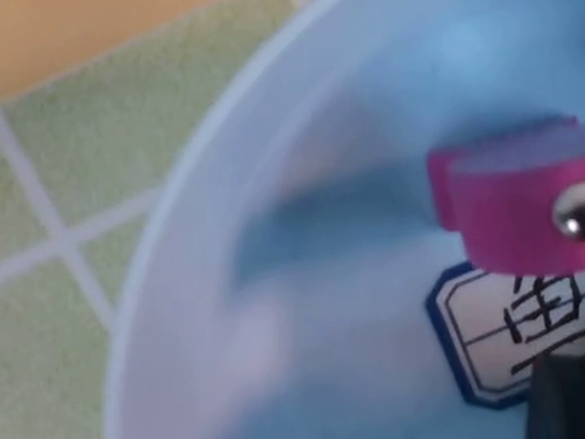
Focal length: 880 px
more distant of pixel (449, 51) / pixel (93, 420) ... pixel (93, 420)
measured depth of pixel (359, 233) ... 14 centimeters
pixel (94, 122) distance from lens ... 14 centimeters
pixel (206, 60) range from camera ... 14 centimeters
